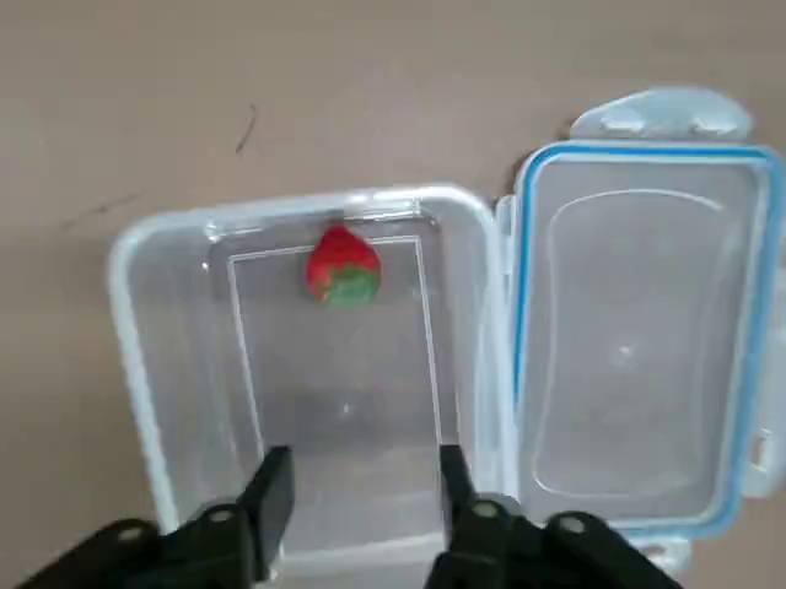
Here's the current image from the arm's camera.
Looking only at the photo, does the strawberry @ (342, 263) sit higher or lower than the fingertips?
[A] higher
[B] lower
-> [A] higher
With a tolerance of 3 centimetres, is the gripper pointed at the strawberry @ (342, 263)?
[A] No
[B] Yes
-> [A] No
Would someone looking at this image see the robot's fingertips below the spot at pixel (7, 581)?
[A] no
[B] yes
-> [A] no
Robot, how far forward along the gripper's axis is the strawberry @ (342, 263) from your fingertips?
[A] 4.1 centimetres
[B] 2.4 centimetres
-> [A] 4.1 centimetres
